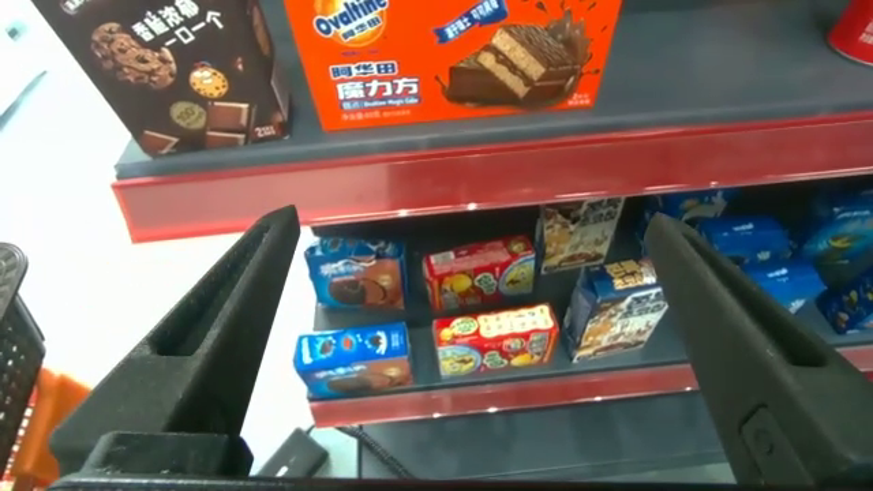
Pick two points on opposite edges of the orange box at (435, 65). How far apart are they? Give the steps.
True size ≈ 17.0 cm
Endpoints: (304, 65), (604, 65)
Size in pixels = 604 - 304 = 300 px
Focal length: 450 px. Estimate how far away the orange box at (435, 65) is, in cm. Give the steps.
Depth = focal length · true size / size in pixels = 450 · 17.0 / 300 = 25.5 cm
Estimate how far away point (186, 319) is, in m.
0.09
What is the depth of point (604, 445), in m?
0.91
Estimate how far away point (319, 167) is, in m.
0.27
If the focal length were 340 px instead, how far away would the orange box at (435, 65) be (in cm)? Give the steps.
Depth = focal length · true size / size in pixels = 340 · 17.0 / 300 = 19.3 cm
